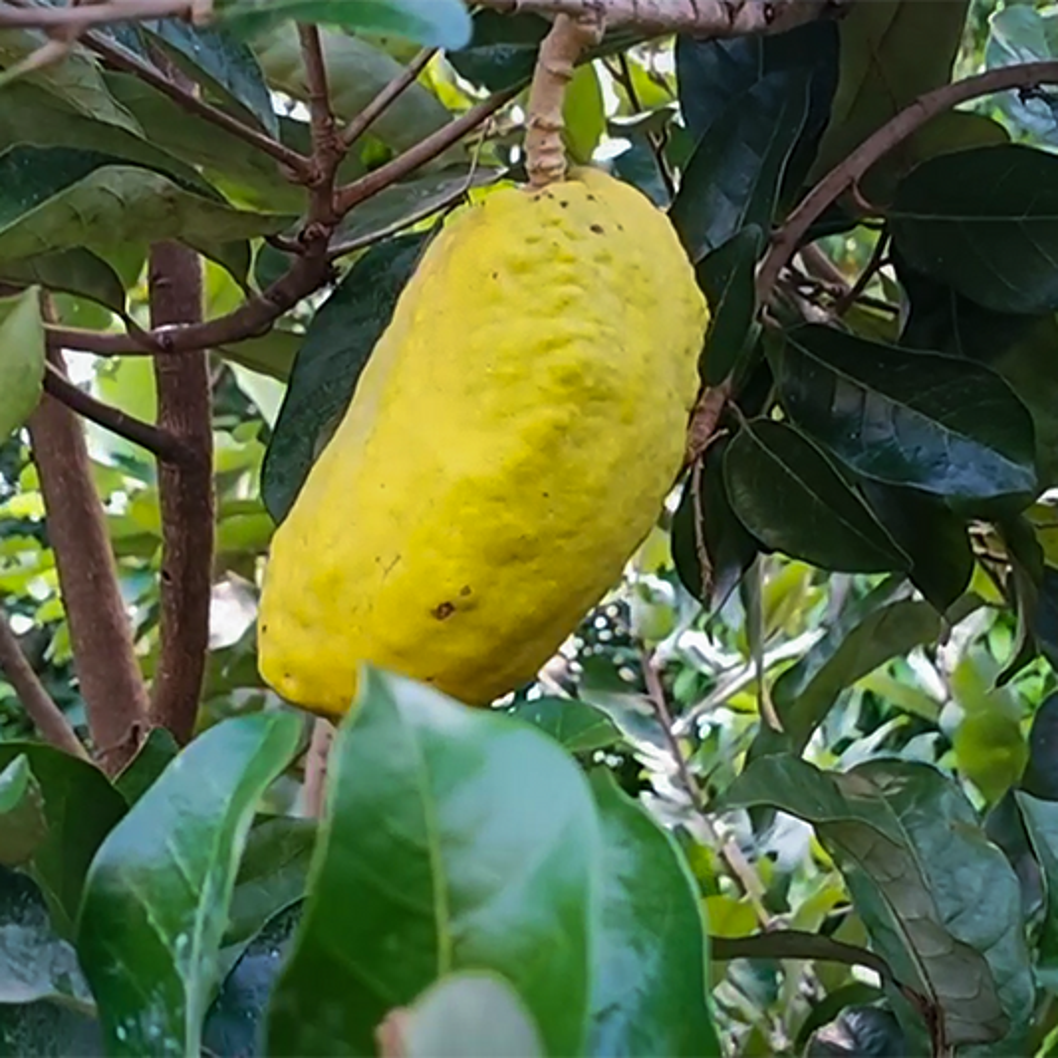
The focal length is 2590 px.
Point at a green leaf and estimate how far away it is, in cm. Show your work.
Position in the image: (918, 884)
Edges: (791, 757), (1029, 1023)
Apparent size = sqrt((1029 - 791)**2 + (1023 - 757)**2) = 357 px
True size ~ 11.5 cm
Distance from the camera = focal length * true size / apparent size = 2590 * 11.5 / 357 = 83.4 cm
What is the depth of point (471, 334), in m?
0.760
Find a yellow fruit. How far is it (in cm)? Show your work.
Position in the image: (493, 449)
Edges: (330, 711), (648, 203)
Apparent size = sqrt((648 - 330)**2 + (711 - 203)**2) = 599 px
True size ~ 17.4 cm
Distance from the camera = focal length * true size / apparent size = 2590 * 17.4 / 599 = 75.2 cm
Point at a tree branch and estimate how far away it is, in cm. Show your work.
Position in the image: (181, 497)
Edges: (181, 247), (181, 743)
Apparent size = 743 - 247 = 496 px
True size ~ 22.8 cm
Distance from the camera = focal length * true size / apparent size = 2590 * 22.8 / 496 = 119.1 cm
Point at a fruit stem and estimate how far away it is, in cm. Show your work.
Position in the image: (554, 94)
Edges: (532, 187), (572, 16)
Apparent size = sqrt((572 - 532)**2 + (187 - 16)**2) = 176 px
True size ~ 5.4 cm
Distance from the camera = focal length * true size / apparent size = 2590 * 5.4 / 176 = 79.5 cm
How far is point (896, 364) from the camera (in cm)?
97.3
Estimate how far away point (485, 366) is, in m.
0.751
